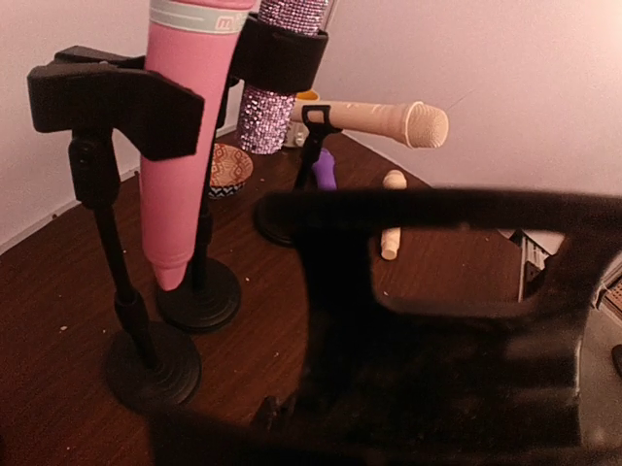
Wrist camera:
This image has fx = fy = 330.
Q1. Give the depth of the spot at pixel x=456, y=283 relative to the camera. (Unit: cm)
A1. 54.8

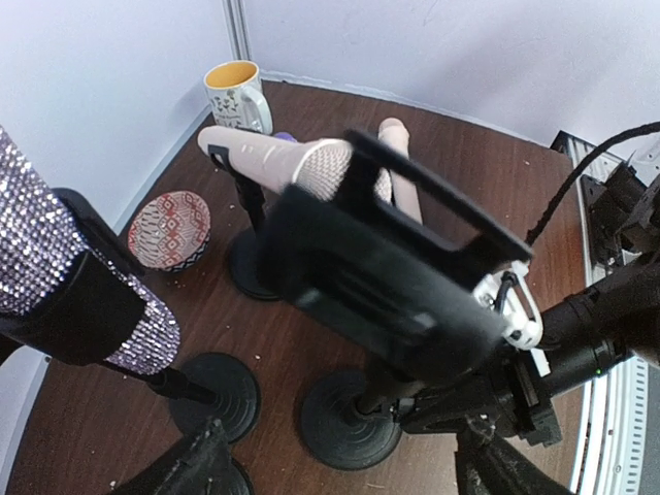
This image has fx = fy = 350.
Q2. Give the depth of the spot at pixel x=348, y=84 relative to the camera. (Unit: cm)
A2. 68.9

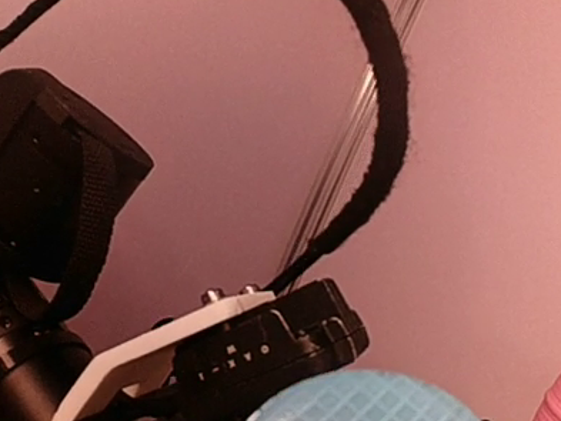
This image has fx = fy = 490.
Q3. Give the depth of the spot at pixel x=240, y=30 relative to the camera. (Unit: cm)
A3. 58.1

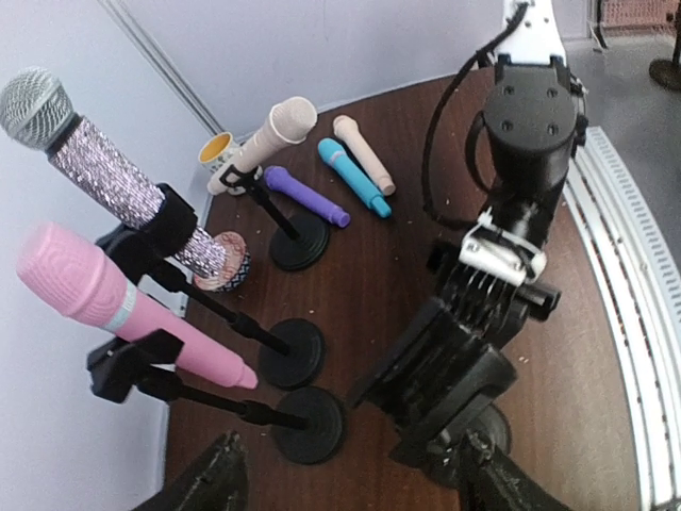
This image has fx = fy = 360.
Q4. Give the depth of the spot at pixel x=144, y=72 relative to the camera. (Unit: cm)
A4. 65.8

